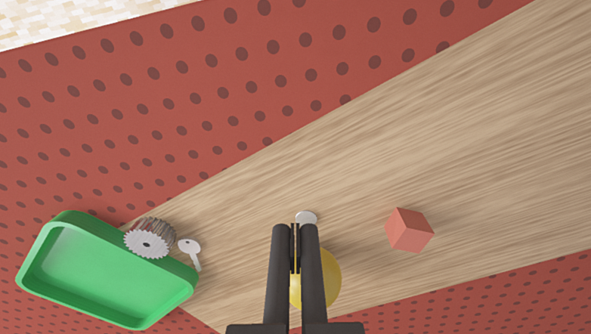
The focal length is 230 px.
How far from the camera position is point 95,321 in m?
0.335

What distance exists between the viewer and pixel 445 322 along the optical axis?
30.2 cm

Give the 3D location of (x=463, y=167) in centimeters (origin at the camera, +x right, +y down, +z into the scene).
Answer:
(13.4, 0.0, 18.2)

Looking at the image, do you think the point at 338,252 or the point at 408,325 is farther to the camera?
the point at 408,325

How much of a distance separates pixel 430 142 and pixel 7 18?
1.350 meters

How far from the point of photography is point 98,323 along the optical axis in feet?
1.106

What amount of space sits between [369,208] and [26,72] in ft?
0.882

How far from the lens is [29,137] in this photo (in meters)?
0.186

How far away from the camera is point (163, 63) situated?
0.154 meters

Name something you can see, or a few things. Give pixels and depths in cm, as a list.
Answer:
- coin (305, 217): 21.3 cm
- tray (103, 273): 26.8 cm
- key (191, 248): 24.0 cm
- cube (408, 230): 18.5 cm
- gear (150, 237): 21.4 cm

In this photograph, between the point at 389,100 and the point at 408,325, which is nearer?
the point at 389,100

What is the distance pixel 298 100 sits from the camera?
0.530 ft

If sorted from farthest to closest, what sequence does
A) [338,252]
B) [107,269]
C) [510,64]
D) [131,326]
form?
[131,326]
[107,269]
[338,252]
[510,64]

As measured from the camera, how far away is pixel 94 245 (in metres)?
0.245

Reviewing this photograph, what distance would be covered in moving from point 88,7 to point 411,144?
43.82 inches

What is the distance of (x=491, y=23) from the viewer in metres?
0.134

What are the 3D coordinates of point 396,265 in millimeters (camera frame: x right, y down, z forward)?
(110, 106, 246)

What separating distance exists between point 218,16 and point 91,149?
0.482ft
